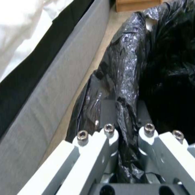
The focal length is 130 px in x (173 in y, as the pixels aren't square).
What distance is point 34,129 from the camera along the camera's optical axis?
0.428 m

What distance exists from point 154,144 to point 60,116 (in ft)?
1.670

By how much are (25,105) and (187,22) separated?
40.3 cm

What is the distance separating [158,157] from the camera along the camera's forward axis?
0.082 m

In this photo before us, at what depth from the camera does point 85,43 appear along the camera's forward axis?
71.5cm

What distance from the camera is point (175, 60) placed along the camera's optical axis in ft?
0.565

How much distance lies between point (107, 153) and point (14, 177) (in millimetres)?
391

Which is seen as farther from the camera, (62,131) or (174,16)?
(62,131)

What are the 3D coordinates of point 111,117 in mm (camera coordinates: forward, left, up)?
(104, -11, -12)

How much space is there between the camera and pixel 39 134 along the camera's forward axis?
454 millimetres

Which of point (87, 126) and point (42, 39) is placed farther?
point (42, 39)

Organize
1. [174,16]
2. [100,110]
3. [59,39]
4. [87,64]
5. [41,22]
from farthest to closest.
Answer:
[87,64] > [59,39] > [41,22] > [174,16] > [100,110]

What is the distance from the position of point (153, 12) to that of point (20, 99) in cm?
36.4

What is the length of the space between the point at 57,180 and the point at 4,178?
368 mm

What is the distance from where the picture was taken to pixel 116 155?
0.095 metres

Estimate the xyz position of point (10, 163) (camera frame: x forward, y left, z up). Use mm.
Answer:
(359, 224, -126)

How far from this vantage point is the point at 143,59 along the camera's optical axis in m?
0.132

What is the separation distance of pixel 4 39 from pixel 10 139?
188 mm

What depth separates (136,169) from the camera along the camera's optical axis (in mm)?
89

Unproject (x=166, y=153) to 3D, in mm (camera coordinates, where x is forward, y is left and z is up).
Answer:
(73, -40, -25)

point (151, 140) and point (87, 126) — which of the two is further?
point (87, 126)

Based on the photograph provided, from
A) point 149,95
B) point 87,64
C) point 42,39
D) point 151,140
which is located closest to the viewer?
point 151,140

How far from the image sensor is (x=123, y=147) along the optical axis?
0.093 meters
